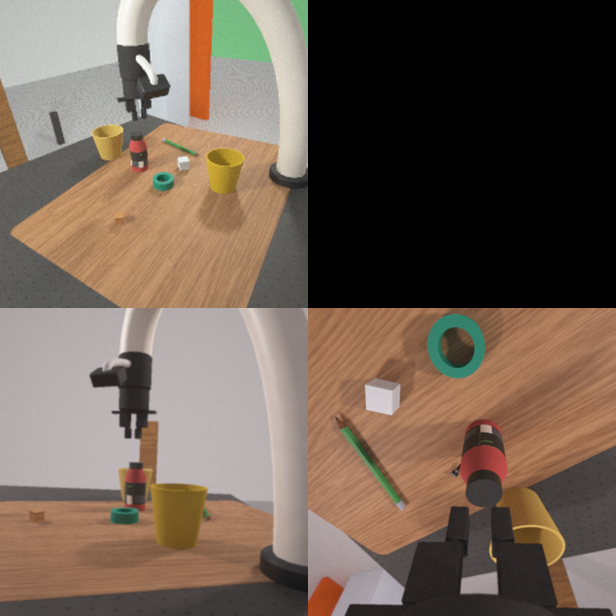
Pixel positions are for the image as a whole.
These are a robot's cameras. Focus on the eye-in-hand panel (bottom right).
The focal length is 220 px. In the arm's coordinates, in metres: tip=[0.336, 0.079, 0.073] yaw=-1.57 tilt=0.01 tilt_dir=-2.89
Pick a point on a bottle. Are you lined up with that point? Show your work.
Bottle: pixel (483, 463)
Where the gripper would land: (480, 415)
Gap right in the image ≈ 0.003 m
Gap up in the image ≈ -0.010 m
Image right, in the arm's axes = (cos(yaw), sin(yaw)) = (cos(-1.57), sin(-1.57)) = (0.001, -1.000)
Image up, in the arm's axes = (-sin(yaw), cos(yaw)) = (1.000, 0.001)
Move = gap right * image right + gap up * image up = 0.003 * (0.001, -1.000) + (-0.010) * (1.000, 0.001) = (-0.010, -0.003) m
New position = tip + move = (0.336, 0.079) + (-0.010, -0.003) = (0.326, 0.076) m
Distance to move = sqrt((-0.010)^2 + (-0.003)^2) = 0.010 m
Lined up (within 0.02 m)? 0.010 < 0.02, so yes
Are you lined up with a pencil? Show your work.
Pencil: pixel (370, 463)
Where the gripper would land: (480, 415)
Gap right in the image ≈ -0.136 m
Gap up in the image ≈ -0.061 m
Image right, in the arm's axes = (cos(yaw), sin(yaw)) = (cos(-1.57), sin(-1.57)) = (0.001, -1.000)
Image up, in the arm's axes = (-sin(yaw), cos(yaw)) = (1.000, 0.001)
Move = gap right * image right + gap up * image up = -0.136 * (0.001, -1.000) + (-0.061) * (1.000, 0.001) = (-0.061, 0.136) m
New position = tip + move = (0.336, 0.079) + (-0.061, 0.136) = (0.275, 0.215) m
Distance to move = sqrt((-0.061)^2 + 0.136^2) = 0.149 m
Lined up (within 0.02 m)? 0.149 >= 0.02, so no
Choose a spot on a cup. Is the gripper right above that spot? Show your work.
Cup: pixel (532, 516)
Where the gripper would land: (480, 415)
Gap right in the image ≈ 0.059 m
Gap up in the image ≈ -0.094 m
Image right, in the arm's axes = (cos(yaw), sin(yaw)) = (cos(-1.57), sin(-1.57)) = (0.001, -1.000)
Image up, in the arm's axes = (-sin(yaw), cos(yaw)) = (1.000, 0.001)
Move = gap right * image right + gap up * image up = 0.059 * (0.001, -1.000) + (-0.094) * (1.000, 0.001) = (-0.094, -0.059) m
New position = tip + move = (0.336, 0.079) + (-0.094, -0.059) = (0.242, 0.020) m
Distance to move = sqrt((-0.094)^2 + (-0.059)^2) = 0.111 m
Lined up (within 0.02 m)? 0.111 >= 0.02, so no
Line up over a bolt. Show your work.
Bolt: pixel (455, 472)
Where the gripper would land: (480, 415)
Gap right in the image ≈ -0.031 m
Gap up in the image ≈ -0.074 m
Image right, in the arm's axes = (cos(yaw), sin(yaw)) = (cos(-1.57), sin(-1.57)) = (0.001, -1.000)
Image up, in the arm's axes = (-sin(yaw), cos(yaw)) = (1.000, 0.001)
Move = gap right * image right + gap up * image up = -0.031 * (0.001, -1.000) + (-0.074) * (1.000, 0.001) = (-0.074, 0.031) m
New position = tip + move = (0.336, 0.079) + (-0.074, 0.031) = (0.262, 0.110) m
Distance to move = sqrt((-0.074)^2 + 0.031^2) = 0.080 m
Lined up before moving (within 0.02 m)? 0.080 >= 0.02, so no
